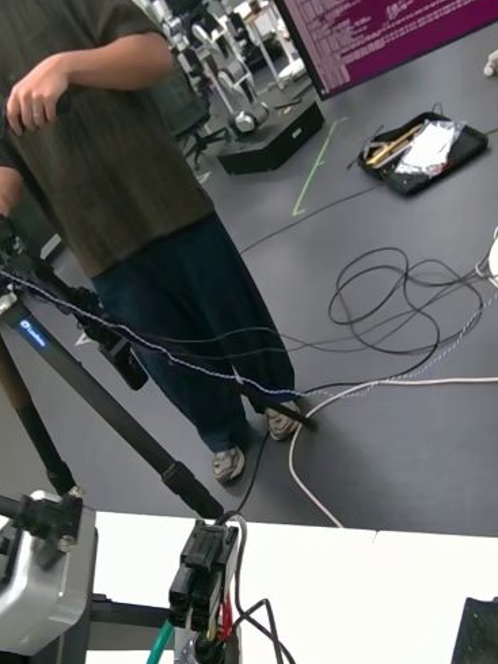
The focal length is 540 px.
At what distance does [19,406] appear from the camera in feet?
3.540

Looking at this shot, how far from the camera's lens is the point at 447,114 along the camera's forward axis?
9.841 ft

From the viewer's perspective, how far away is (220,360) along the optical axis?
165.0cm

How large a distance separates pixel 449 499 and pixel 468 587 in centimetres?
97.0

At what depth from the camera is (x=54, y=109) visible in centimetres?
97.1

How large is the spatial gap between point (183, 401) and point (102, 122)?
86.5 centimetres

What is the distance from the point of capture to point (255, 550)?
57.8 cm

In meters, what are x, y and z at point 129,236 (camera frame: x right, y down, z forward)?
(-0.301, -0.238, 1.343)

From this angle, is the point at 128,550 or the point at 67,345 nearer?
the point at 128,550

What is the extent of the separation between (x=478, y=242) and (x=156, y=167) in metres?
1.307

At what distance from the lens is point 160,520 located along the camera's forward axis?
2.278 feet

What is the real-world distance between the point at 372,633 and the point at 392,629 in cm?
1.8

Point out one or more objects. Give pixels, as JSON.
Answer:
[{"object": "plug", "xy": [200, 573]}]

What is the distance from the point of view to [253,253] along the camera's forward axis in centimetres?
302.3

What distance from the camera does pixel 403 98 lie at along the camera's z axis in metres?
3.524

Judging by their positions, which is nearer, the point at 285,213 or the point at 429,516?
the point at 429,516

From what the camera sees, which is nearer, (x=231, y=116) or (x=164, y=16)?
(x=164, y=16)

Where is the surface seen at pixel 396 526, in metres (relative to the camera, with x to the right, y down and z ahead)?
(0.374, 0.493, 1.345)
